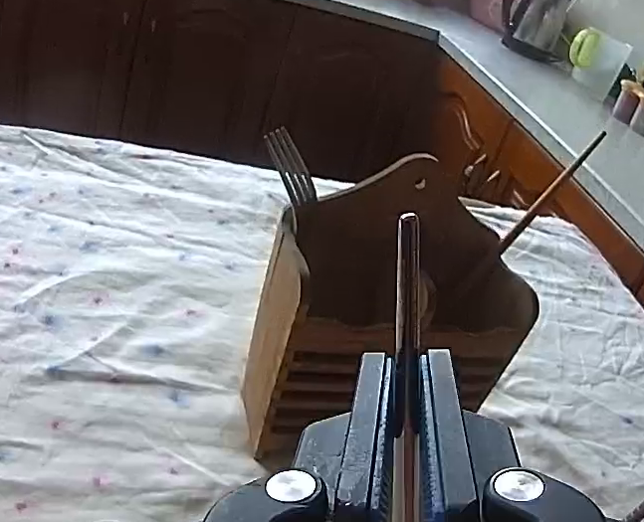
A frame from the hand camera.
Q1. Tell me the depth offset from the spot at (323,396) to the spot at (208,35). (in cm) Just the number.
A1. 100.8

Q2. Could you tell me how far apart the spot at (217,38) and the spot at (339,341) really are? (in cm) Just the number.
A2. 120.6

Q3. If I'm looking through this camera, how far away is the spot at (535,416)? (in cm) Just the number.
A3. 45.8

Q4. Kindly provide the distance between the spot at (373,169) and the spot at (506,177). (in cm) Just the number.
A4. 56.0

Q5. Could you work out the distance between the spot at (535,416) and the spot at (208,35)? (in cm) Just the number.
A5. 118.4

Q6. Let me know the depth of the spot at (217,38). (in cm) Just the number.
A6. 135.5

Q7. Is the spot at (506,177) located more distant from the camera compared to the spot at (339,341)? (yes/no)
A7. yes

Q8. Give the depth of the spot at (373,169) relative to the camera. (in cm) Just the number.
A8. 161.5

